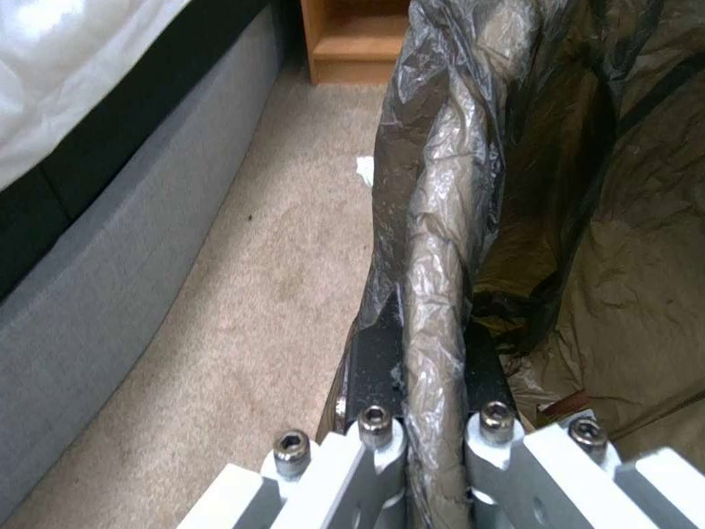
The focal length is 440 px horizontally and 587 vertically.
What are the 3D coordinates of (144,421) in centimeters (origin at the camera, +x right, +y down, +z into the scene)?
(-31.7, 18.0, 68.4)

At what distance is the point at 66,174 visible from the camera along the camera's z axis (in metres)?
0.618

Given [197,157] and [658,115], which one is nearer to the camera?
[658,115]

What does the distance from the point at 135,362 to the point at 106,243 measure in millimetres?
168

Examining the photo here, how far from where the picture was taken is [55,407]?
2.084 ft

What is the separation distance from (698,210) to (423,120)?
0.494 feet

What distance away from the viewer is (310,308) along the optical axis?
0.771 m

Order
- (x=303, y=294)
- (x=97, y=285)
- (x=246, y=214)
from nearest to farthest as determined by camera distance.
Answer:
(x=97, y=285) < (x=303, y=294) < (x=246, y=214)

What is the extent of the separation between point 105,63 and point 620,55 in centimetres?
62.5

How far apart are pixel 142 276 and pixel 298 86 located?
646 mm

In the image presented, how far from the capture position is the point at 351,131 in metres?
1.070

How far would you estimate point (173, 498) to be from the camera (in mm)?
613

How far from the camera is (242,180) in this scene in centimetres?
100.1

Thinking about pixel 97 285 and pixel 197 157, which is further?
pixel 197 157

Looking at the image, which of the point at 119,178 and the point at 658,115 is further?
the point at 119,178

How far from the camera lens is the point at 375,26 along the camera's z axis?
1274mm

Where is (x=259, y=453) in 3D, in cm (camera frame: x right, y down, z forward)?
(-13.3, 20.4, 63.3)

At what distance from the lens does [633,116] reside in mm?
181

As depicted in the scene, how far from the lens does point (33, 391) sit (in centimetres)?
60.2

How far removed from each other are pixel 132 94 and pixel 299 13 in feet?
2.588

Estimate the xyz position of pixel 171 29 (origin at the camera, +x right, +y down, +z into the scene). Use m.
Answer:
(-0.297, -0.290, 0.747)

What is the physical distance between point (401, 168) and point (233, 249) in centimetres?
76.9

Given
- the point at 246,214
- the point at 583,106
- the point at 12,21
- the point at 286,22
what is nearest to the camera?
the point at 583,106
